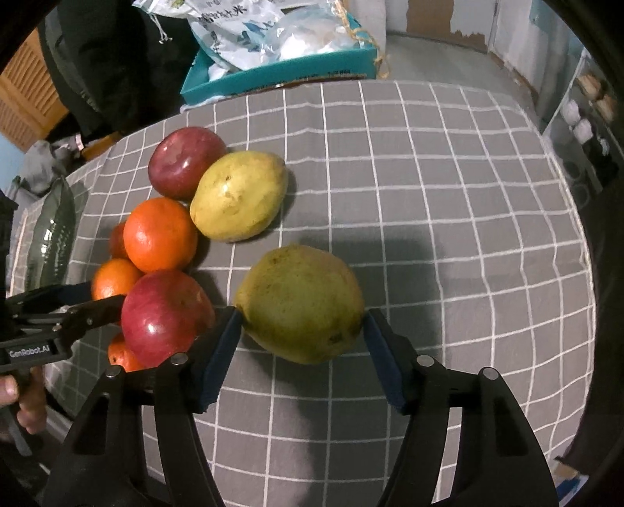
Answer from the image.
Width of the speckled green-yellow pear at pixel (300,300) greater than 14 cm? no
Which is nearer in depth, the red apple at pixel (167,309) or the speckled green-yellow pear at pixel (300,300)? speckled green-yellow pear
